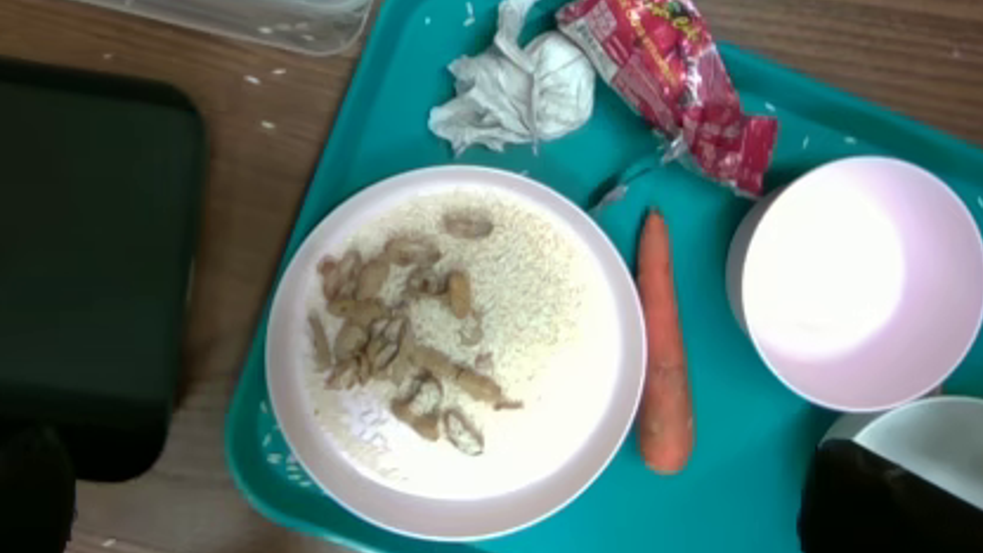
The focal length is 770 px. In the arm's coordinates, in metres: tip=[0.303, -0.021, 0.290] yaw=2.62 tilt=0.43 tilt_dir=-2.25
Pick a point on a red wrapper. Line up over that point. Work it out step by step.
Red wrapper: pixel (634, 22)
Spot straight below the gripper: (395, 245)
Gap right in the image: about 0.112 m
Gap up in the image: about 0.108 m
Image right, in the arm's axes = (cos(yaw), sin(yaw)) = (cos(2.62), sin(2.62)) = (-0.867, 0.498)
Image up, in the arm's axes = (-sin(yaw), cos(yaw)) = (-0.498, -0.867)
Move = gap right * image right + gap up * image up = 0.112 * (-0.867, 0.498) + 0.108 * (-0.498, -0.867) = (-0.151, -0.038) m
New position = tip + move = (0.303, -0.021) + (-0.151, -0.038) = (0.152, -0.059) m
Length of the move = sqrt((-0.151)^2 + (-0.038)^2) = 0.156 m
Already lined up (within 0.02 m)? 0.156 >= 0.02, so no
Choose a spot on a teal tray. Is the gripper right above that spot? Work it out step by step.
Teal tray: pixel (669, 547)
Spot straight below the gripper: (395, 245)
Gap right in the image: about 0.147 m
Gap up in the image: about -0.162 m
Image right, in the arm's axes = (cos(yaw), sin(yaw)) = (cos(2.62), sin(2.62)) = (-0.867, 0.498)
Image up, in the arm's axes = (-sin(yaw), cos(yaw)) = (-0.498, -0.867)
Move = gap right * image right + gap up * image up = 0.147 * (-0.867, 0.498) + (-0.162) * (-0.498, -0.867) = (-0.047, 0.214) m
New position = tip + move = (0.303, -0.021) + (-0.047, 0.214) = (0.256, 0.193) m
Length of the move = sqrt((-0.047)^2 + 0.214^2) = 0.219 m
Lined up (within 0.02 m)? 0.219 >= 0.02, so no
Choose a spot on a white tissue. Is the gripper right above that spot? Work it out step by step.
White tissue: pixel (523, 102)
Spot straight below the gripper: (395, 245)
Gap right in the image: about 0.059 m
Gap up in the image: about 0.070 m
Image right, in the arm's axes = (cos(yaw), sin(yaw)) = (cos(2.62), sin(2.62)) = (-0.867, 0.498)
Image up, in the arm's axes = (-sin(yaw), cos(yaw)) = (-0.498, -0.867)
Move = gap right * image right + gap up * image up = 0.059 * (-0.867, 0.498) + 0.070 * (-0.498, -0.867) = (-0.086, -0.031) m
New position = tip + move = (0.303, -0.021) + (-0.086, -0.031) = (0.217, -0.052) m
Length of the move = sqrt((-0.086)^2 + (-0.031)^2) = 0.091 m
Lined up (within 0.02 m)? 0.091 >= 0.02, so no
